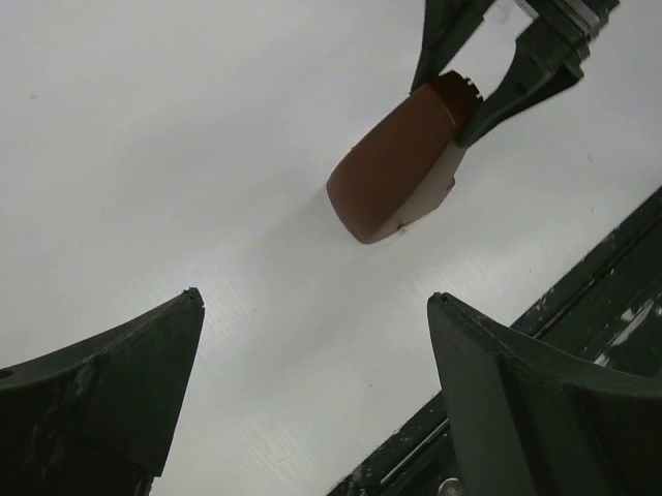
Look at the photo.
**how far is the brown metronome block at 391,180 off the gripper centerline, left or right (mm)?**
Right: 52 millimeters

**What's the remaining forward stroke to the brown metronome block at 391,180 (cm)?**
Approx. 16.6 centimeters

